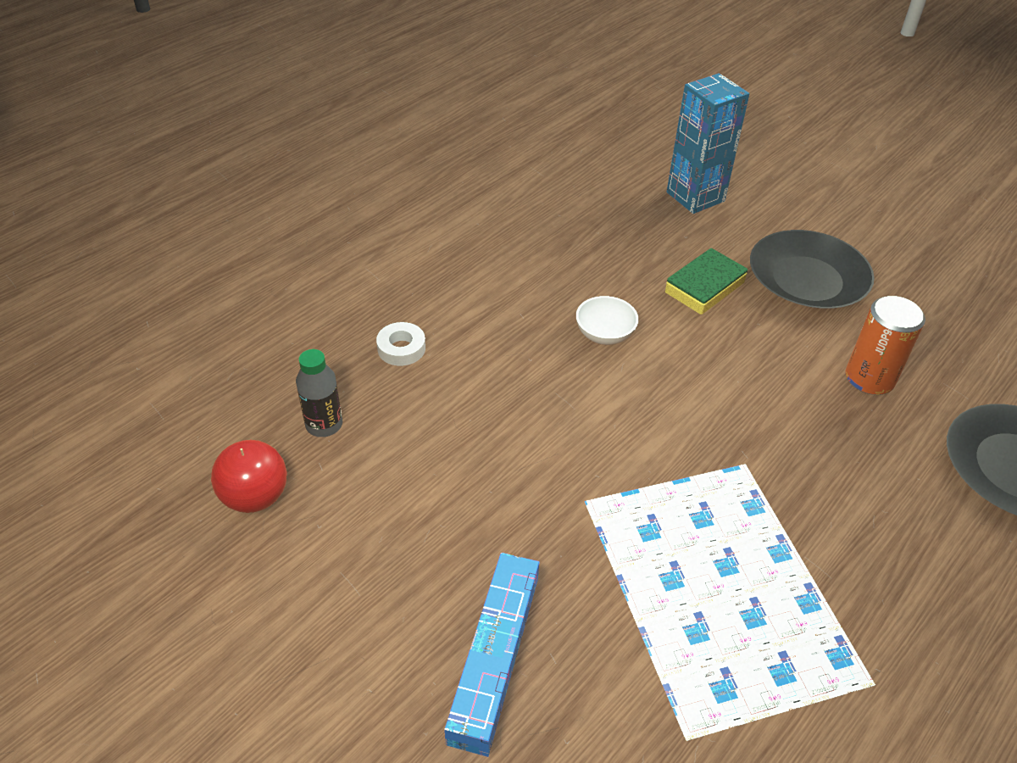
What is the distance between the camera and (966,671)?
0.97 m

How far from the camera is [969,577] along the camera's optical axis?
1.04m

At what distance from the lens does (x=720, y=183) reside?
4.870 feet

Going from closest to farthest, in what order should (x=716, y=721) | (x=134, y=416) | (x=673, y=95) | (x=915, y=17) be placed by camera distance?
(x=716, y=721), (x=134, y=416), (x=673, y=95), (x=915, y=17)

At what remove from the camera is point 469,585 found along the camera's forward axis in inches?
40.29

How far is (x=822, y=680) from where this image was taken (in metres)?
0.95

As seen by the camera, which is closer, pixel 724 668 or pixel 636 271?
pixel 724 668

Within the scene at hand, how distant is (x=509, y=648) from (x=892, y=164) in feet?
3.75

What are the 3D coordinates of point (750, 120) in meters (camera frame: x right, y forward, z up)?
(0.440, 1.695, 0.474)

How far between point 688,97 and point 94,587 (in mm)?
1044

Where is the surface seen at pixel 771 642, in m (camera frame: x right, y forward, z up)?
(0.278, 0.983, -0.275)

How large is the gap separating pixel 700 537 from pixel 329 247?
717 millimetres

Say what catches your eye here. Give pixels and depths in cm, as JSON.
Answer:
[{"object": "sponge", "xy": [706, 281], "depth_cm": 134.3}, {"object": "plate", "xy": [812, 269], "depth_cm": 140.2}]

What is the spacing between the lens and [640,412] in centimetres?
120.3

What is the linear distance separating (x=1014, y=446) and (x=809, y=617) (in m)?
0.39

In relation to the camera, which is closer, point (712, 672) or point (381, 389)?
point (712, 672)

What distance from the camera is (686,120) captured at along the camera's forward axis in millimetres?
1425

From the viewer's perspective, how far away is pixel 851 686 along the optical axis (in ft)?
3.12
